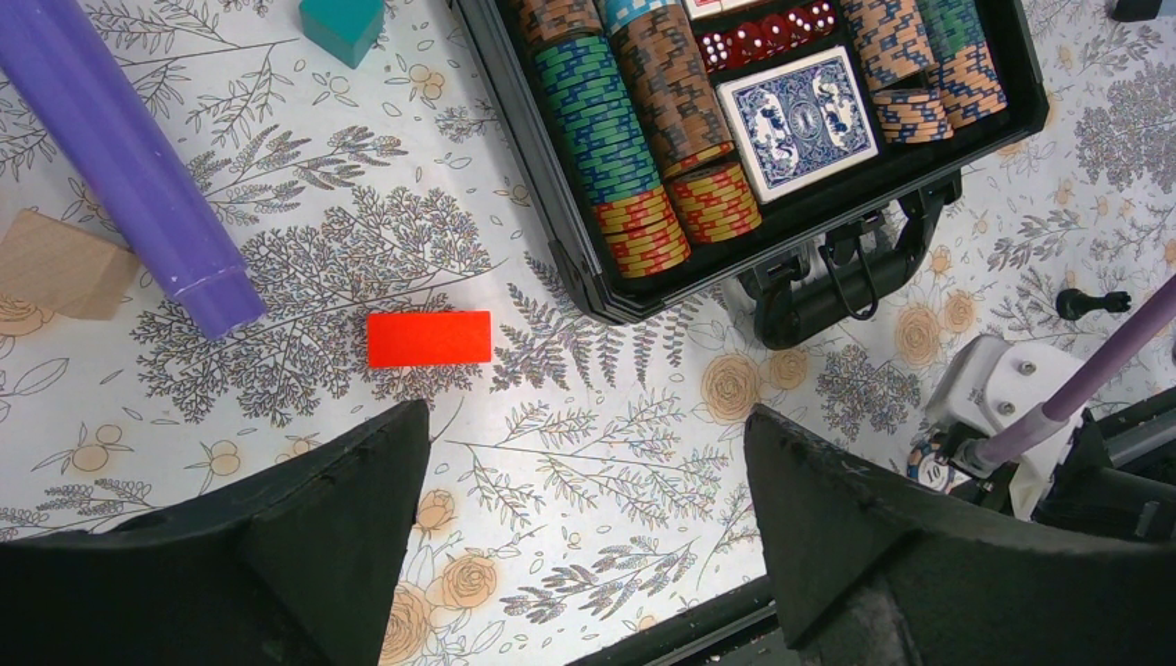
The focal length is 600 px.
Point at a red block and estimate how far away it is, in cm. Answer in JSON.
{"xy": [429, 337], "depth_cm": 26.7}
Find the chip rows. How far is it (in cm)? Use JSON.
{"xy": [610, 139], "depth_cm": 26.6}
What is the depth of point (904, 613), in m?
0.073
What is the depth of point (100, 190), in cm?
22.1
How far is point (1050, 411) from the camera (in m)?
0.201
